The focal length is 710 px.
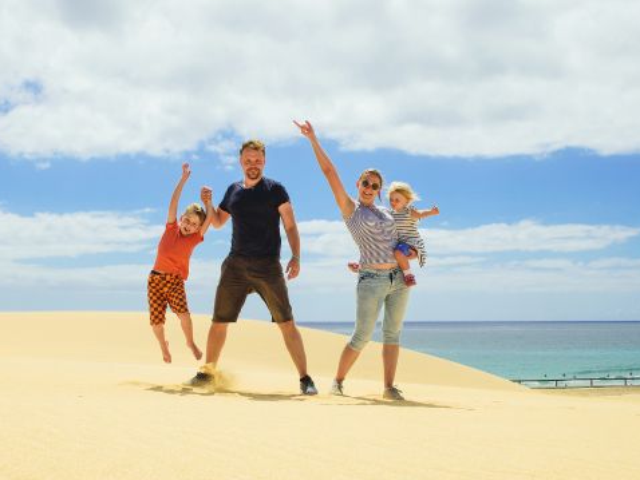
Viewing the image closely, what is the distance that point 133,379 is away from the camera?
731 centimetres

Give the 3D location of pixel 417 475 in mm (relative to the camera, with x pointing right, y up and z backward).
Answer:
(434, -1060, -3110)

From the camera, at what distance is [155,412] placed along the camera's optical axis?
4611mm

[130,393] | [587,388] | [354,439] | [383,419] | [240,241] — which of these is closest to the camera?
[354,439]

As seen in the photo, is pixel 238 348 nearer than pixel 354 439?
No

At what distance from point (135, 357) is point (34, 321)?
6.86 meters

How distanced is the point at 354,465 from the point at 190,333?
5527 millimetres

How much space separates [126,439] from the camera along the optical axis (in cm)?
370

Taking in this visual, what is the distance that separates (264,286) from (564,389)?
2481 cm

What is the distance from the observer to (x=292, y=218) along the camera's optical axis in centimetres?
673

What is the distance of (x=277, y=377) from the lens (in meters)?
8.62

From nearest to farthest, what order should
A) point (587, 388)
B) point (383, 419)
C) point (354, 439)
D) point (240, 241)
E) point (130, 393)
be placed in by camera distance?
point (354, 439), point (383, 419), point (130, 393), point (240, 241), point (587, 388)

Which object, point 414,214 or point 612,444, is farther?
point 414,214

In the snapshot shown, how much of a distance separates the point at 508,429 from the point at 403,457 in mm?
1229

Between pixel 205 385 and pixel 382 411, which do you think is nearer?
pixel 382 411

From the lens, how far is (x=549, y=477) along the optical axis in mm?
3071

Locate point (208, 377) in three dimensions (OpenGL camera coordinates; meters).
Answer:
(-1.05, -1.31, -6.80)

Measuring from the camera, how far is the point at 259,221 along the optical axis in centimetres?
666

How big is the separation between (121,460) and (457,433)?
1938mm

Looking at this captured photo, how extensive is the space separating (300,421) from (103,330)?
15.4 metres

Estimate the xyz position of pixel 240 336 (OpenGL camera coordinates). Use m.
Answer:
(-2.06, -2.56, -18.91)

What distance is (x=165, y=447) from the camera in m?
3.55

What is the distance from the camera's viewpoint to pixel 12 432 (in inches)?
149
